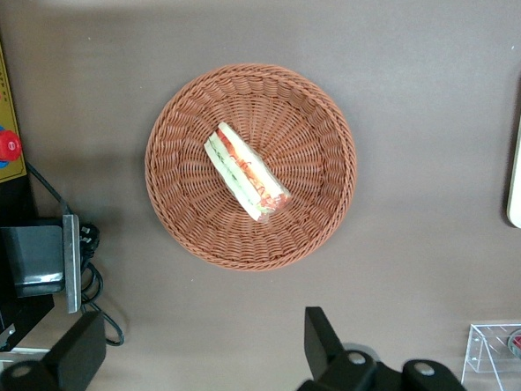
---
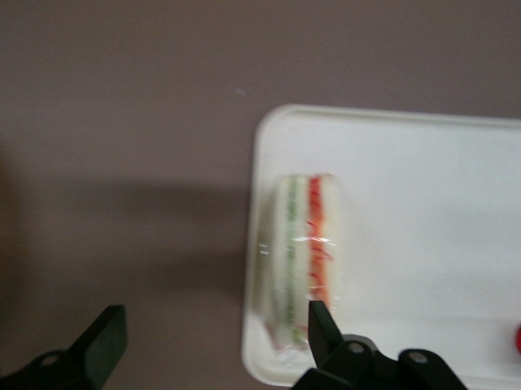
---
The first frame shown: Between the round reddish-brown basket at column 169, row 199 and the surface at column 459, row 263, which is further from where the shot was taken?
the surface at column 459, row 263
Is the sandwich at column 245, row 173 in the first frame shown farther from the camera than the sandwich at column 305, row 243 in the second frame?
yes
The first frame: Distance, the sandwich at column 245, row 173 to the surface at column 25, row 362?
~13.2 inches
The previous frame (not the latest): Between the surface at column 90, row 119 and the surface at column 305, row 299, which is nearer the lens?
the surface at column 90, row 119
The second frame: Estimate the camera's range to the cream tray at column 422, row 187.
~11.7 inches
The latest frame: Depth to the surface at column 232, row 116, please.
~11.8 inches
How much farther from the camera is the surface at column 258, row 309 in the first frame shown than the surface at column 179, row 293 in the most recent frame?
11.1 inches
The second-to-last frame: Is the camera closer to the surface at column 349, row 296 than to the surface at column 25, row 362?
no
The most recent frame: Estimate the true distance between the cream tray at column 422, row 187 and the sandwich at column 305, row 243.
~5.5 inches
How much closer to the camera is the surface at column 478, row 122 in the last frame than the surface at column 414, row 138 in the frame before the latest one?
9.3 inches
